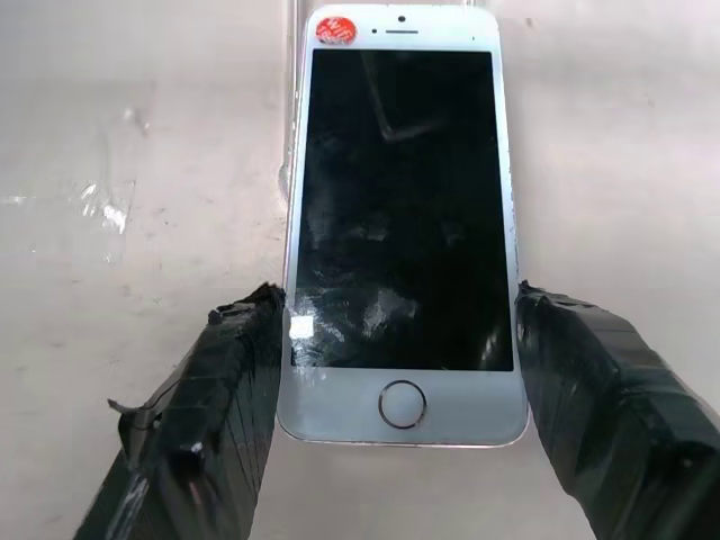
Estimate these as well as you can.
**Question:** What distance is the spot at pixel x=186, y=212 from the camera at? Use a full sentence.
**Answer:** The camera is separated from the spot at pixel x=186, y=212 by 12.6 centimetres.

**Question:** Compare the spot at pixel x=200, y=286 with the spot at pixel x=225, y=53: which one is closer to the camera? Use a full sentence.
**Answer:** Of the spot at pixel x=200, y=286 and the spot at pixel x=225, y=53, the one in front from the camera's view is the spot at pixel x=200, y=286.

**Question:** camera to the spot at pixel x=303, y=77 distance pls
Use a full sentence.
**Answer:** As far as I can tell, the spot at pixel x=303, y=77 is 12.1 centimetres from the camera.

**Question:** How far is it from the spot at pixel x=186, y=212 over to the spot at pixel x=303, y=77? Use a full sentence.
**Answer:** The spot at pixel x=186, y=212 and the spot at pixel x=303, y=77 sit about 5.0 centimetres from each other.

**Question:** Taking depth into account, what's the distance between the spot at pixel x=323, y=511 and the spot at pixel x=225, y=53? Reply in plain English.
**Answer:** Straight-line distance, the spot at pixel x=323, y=511 to the spot at pixel x=225, y=53: 13.4 centimetres.

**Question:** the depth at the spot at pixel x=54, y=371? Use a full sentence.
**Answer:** The spot at pixel x=54, y=371 sits 11.3 centimetres from the camera.

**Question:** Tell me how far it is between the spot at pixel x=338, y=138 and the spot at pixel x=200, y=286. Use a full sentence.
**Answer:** The estimated distance from the spot at pixel x=200, y=286 to the spot at pixel x=338, y=138 is 5.4 centimetres.

